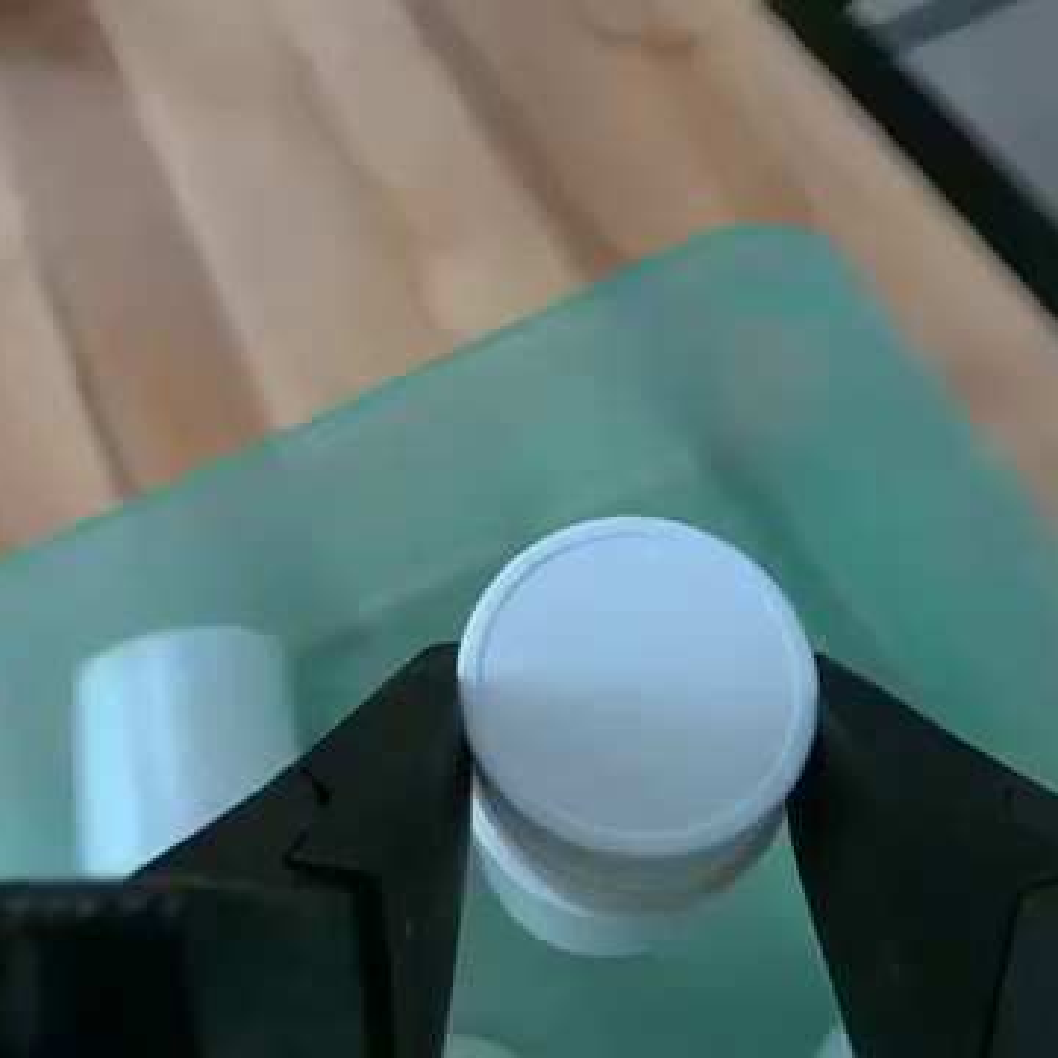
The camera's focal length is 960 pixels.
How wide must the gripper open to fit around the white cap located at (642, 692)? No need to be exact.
Around 0.03 m, I'd say.

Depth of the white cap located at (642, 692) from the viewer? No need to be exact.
The camera is 0.09 m from the white cap located at (642, 692).

